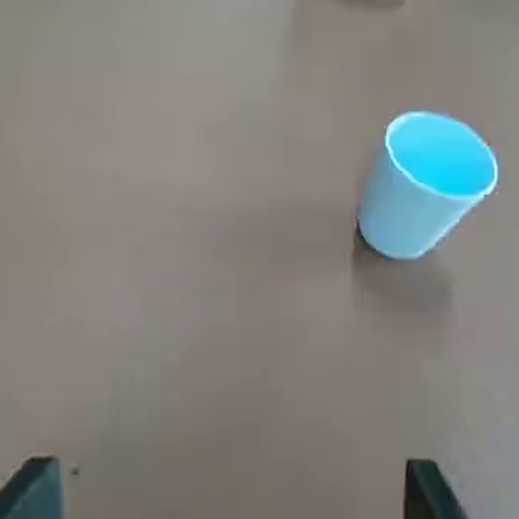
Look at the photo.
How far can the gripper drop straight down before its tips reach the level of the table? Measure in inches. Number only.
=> 7
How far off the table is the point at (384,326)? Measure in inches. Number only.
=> 0
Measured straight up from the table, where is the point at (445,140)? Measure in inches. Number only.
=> 3
